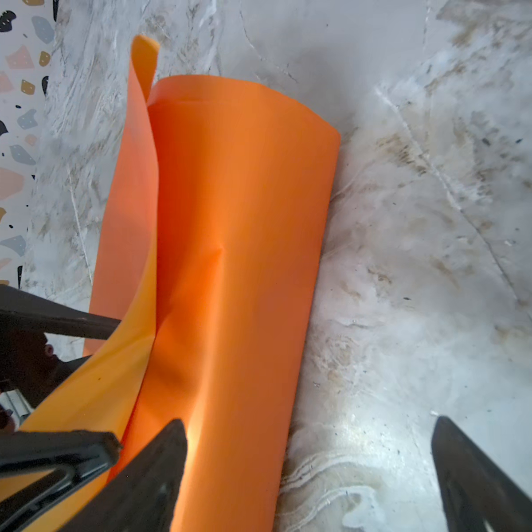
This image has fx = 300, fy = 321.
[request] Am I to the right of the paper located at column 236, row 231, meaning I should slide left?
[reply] Yes.
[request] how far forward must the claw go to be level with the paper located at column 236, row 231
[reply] 2.6 in.
